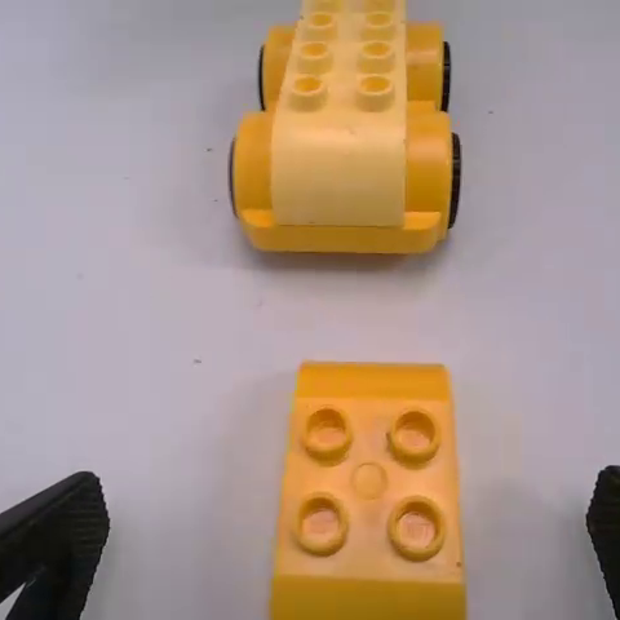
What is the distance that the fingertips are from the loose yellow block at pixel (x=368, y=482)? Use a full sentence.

The separation between the fingertips and the loose yellow block at pixel (x=368, y=482) measures 8 millimetres.

